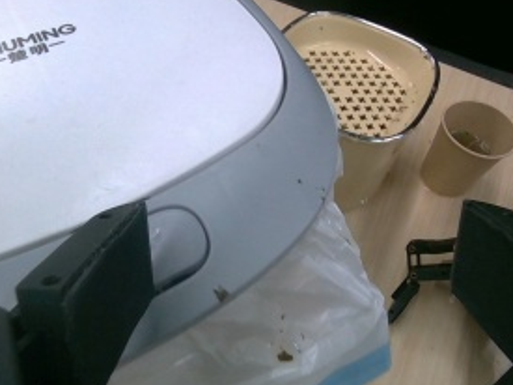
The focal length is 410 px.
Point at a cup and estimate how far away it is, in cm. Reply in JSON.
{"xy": [476, 137], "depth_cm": 42.0}
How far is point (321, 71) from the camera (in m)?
0.378
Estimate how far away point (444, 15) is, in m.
1.188
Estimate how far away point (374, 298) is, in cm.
13.9
